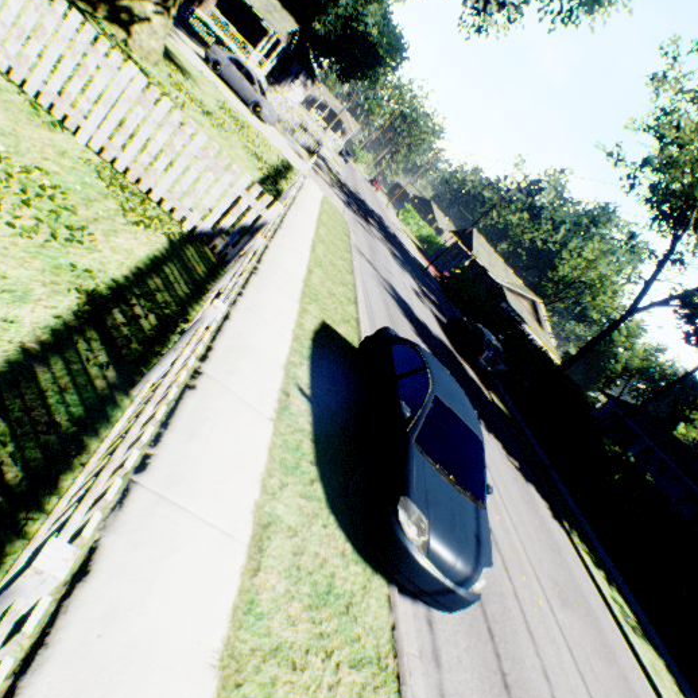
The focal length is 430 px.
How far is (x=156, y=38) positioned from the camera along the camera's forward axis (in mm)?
13227

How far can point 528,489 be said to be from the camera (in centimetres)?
1348

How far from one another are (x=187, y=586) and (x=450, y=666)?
11.6 ft

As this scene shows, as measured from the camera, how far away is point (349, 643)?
13.5 ft

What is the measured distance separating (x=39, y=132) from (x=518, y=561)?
436 inches

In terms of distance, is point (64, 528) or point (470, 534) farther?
point (470, 534)

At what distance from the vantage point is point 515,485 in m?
12.6

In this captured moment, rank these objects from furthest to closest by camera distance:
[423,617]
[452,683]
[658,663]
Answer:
[658,663]
[423,617]
[452,683]

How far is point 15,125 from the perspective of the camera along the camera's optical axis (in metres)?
5.71

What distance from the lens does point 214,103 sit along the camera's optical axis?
1776cm

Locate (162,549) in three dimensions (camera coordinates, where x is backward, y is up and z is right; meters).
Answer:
(-3.35, -1.49, -1.40)

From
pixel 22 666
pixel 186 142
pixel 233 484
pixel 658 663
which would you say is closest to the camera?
pixel 22 666

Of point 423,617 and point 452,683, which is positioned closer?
point 452,683

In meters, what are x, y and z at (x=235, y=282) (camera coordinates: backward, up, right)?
(-4.91, 0.78, -1.30)

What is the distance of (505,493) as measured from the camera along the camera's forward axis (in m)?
11.3

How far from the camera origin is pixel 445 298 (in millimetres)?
36204

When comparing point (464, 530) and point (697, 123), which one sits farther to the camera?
point (697, 123)

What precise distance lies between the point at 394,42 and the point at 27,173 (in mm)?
45706

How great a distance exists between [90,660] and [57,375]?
86.5 inches

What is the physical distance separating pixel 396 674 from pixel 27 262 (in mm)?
5422

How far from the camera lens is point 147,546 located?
3278mm

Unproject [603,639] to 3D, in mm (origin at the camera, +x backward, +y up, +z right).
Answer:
(-9537, -6177, 5438)

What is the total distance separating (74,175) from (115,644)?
5893mm
